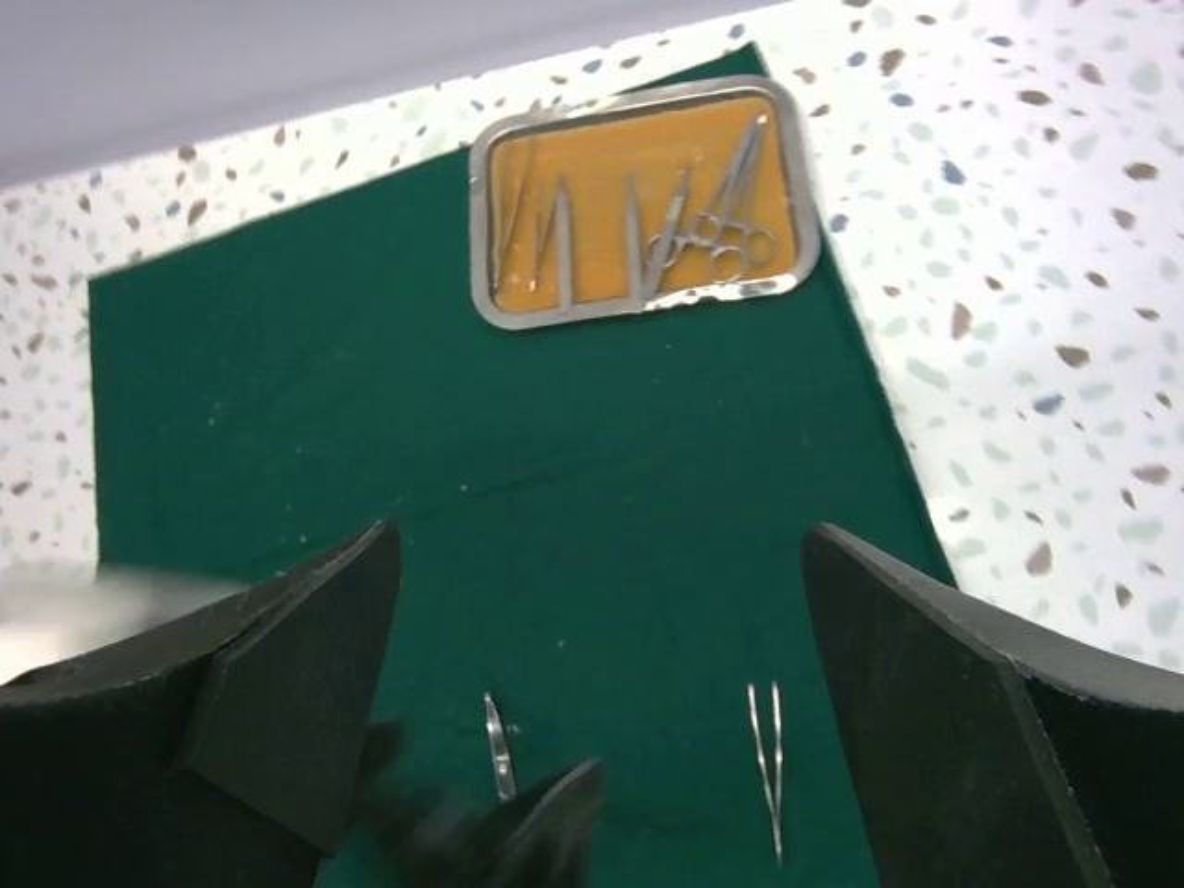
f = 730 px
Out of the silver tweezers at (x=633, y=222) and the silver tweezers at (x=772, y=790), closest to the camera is the silver tweezers at (x=772, y=790).
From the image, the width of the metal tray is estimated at 259 mm.
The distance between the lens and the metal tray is 580 mm.
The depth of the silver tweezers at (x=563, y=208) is 570 mm.
